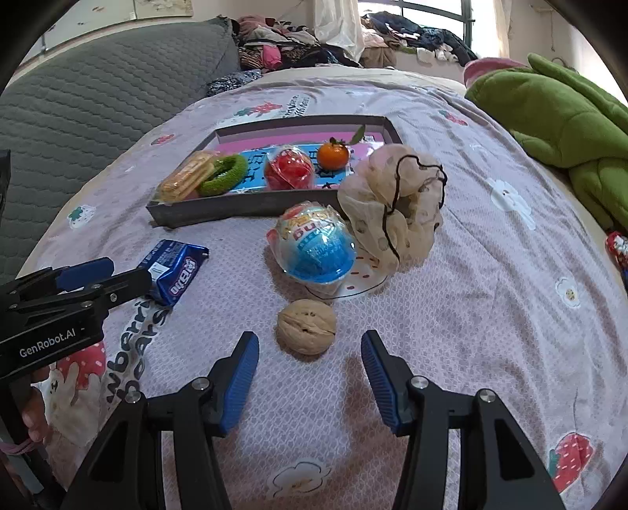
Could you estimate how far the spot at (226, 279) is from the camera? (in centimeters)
That's 18.3 cm.

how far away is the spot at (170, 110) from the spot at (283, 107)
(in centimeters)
Somewhere around 69.3 cm.

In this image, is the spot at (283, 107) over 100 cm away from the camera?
no

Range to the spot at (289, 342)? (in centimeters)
It's 13.3 cm away.

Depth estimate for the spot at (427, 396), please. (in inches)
The depth is 2.6 in.

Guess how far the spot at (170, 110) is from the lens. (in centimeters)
Maybe 72.9 cm.

